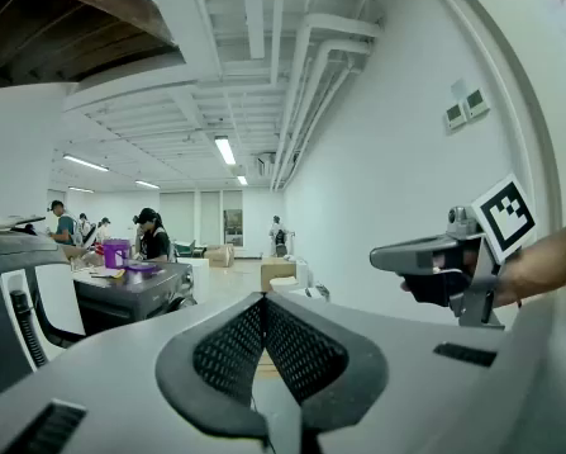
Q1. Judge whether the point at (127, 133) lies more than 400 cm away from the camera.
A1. no

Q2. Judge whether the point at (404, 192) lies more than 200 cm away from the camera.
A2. no

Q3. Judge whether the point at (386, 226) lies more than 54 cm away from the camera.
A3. yes

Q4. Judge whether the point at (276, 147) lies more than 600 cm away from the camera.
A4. no

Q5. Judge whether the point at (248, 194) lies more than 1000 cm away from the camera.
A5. no

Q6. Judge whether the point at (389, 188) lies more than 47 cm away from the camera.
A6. yes

